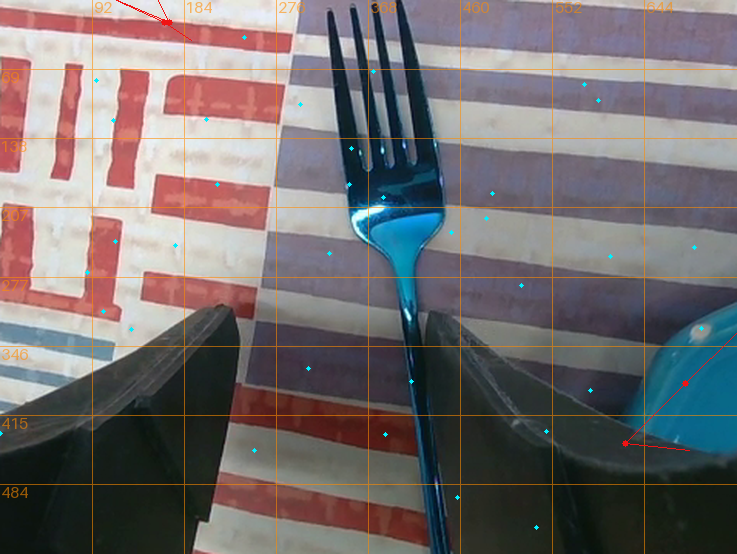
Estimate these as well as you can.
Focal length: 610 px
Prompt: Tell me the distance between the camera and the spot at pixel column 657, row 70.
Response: 14.1 centimeters

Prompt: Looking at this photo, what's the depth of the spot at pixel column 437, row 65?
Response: 14.7 centimeters

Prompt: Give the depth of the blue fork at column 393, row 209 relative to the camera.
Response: 14.7 centimeters

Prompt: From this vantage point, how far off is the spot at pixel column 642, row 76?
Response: 14.2 centimeters

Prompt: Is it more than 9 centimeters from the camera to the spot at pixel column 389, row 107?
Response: Yes

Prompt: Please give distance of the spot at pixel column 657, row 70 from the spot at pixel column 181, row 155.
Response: 11.9 centimeters

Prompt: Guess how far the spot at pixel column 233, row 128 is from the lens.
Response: 15.4 centimeters

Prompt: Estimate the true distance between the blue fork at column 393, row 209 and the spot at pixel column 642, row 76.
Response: 6.6 centimeters

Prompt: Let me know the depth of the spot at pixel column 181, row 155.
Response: 15.6 centimeters

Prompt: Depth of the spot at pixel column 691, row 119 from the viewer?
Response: 14.2 centimeters

